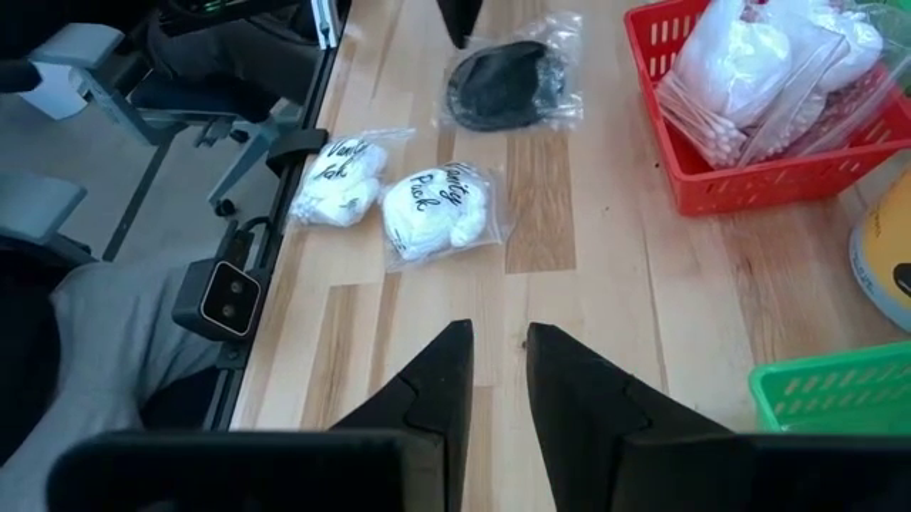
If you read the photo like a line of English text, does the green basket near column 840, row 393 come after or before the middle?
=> after
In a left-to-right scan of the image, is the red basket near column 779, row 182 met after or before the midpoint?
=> after
